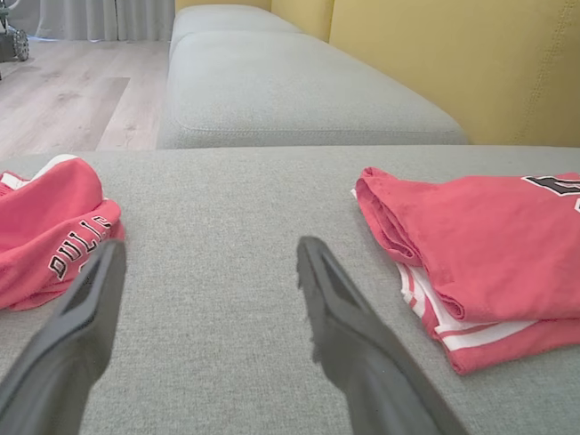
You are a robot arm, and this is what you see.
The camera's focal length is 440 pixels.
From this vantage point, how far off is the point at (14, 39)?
253cm
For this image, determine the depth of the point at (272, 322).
29cm
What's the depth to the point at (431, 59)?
104cm
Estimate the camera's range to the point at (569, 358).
30cm
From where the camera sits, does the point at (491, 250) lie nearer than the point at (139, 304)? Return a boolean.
false
